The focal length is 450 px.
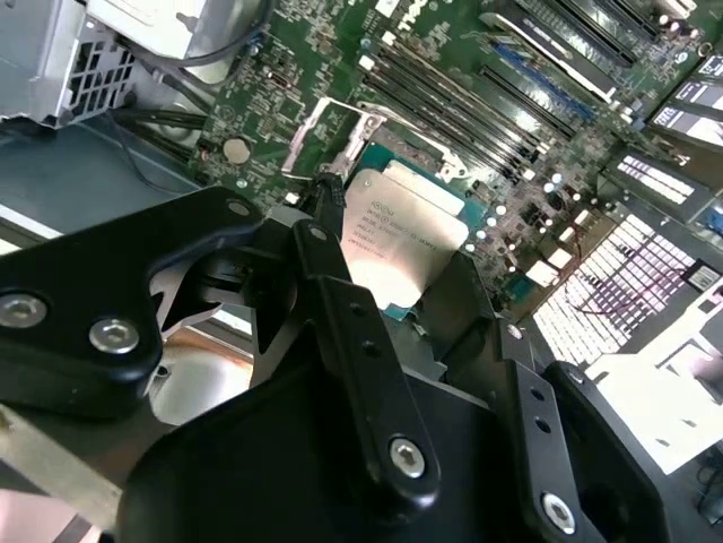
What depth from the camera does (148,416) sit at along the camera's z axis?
0.224 ft

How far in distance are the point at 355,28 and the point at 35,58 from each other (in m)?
0.195

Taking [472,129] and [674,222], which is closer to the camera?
[674,222]

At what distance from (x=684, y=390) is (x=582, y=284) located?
11.05 inches

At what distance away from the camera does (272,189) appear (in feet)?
1.207

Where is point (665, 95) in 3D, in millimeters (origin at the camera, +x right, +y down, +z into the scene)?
(229, -129, 332)

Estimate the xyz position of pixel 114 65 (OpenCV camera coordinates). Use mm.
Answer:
(-166, -137, 300)

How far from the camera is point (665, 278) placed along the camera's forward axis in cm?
27.5

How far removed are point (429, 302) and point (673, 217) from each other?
21.1 cm

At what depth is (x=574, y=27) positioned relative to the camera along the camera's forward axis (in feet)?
1.008

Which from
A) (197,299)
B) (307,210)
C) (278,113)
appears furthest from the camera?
(278,113)

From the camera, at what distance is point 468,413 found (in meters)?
0.090

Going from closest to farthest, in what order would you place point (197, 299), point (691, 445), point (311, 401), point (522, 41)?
point (311, 401), point (197, 299), point (522, 41), point (691, 445)

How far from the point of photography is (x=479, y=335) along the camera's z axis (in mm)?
126

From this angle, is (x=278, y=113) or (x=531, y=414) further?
(x=278, y=113)

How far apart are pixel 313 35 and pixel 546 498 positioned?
320 millimetres

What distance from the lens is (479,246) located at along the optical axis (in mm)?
392

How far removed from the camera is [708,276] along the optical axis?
0.244m

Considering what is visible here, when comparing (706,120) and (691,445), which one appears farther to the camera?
(691,445)

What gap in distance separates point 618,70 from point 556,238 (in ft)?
0.431

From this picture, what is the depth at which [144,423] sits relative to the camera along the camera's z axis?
67 mm

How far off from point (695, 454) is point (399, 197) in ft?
2.074

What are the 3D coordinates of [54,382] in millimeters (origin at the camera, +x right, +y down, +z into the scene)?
(-41, 15, 59)
